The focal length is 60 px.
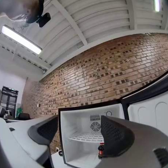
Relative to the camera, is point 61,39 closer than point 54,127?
No

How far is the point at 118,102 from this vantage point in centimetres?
23.4

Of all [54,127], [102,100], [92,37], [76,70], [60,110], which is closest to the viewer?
[54,127]

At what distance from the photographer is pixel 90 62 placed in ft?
3.415

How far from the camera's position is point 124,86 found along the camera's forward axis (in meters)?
0.636

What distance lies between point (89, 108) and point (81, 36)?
5.299ft

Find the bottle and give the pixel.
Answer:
(100, 150)

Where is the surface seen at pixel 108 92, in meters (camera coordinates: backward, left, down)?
(-0.707, -0.334, 0.108)

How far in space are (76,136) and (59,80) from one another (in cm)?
122.6

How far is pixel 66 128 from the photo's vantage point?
31.3 centimetres

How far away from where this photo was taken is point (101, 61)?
93.4 centimetres

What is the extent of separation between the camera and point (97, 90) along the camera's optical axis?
0.783 m

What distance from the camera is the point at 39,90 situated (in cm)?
166.4

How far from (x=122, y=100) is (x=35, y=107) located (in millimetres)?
2370

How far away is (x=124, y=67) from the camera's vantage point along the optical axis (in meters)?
0.720

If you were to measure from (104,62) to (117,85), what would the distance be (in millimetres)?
461

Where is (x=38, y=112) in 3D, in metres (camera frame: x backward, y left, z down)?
(-1.262, 1.407, 0.889)

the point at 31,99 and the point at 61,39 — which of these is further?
the point at 31,99
